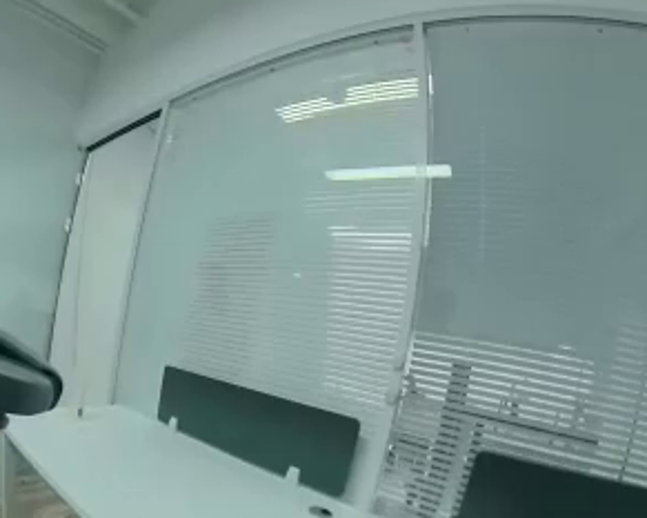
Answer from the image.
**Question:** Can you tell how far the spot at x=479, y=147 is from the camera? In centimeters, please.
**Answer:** Approximately 102.7 centimeters.

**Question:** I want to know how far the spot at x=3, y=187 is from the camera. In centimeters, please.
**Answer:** It's about 171.8 centimeters away.

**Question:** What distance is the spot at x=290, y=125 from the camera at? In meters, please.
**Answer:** Approximately 1.336 meters.

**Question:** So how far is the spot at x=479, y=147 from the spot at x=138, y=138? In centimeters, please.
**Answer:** Best guess: 178.9 centimeters.

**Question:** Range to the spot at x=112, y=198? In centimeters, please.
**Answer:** 180.5 centimeters or so.

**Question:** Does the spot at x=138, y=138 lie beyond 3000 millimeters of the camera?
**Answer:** No.

